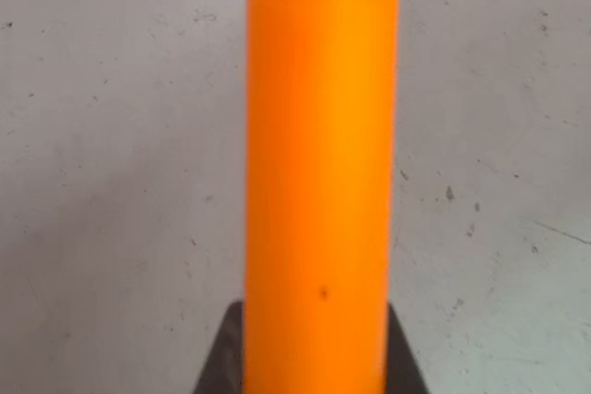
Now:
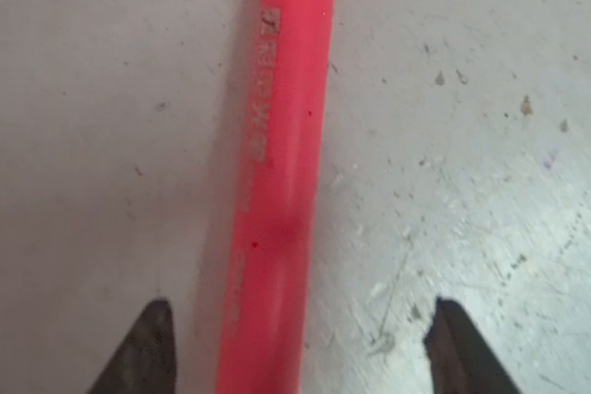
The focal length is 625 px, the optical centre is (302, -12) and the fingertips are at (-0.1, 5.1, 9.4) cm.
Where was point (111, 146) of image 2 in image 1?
[175, 225]
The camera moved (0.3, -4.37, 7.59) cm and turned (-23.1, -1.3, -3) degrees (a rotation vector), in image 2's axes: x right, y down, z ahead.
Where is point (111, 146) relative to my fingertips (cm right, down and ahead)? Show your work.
In image 1: (175, 225)
Lens distortion: small
With the camera's turn undone = (175, 225) rotated by (23.1, 1.3, 3) degrees = (192, -44)
Shift in y = -44 - 146 = -190 px
Pixels from centre = -44 - (-12) = -32 px
Depth = (focal length * move down - pixels from centre * move ahead) / shift = (625 * (-4.37) - (-32) * 7.59) / (-190) = (-2731.25 - (-242.88)) / (-190) = -2488.37 / (-190) = 13.1 cm
Right of the camera: about -4.0 cm
Down from the camera: about 3.1 cm
From the fingertips = (right, down, depth) - fingertips = (-4.0, 3.1, 13.1) - (-0.1, 5.1, 9.4) = (-3.9, -2.0, 3.7) cm
Between the fingers? no
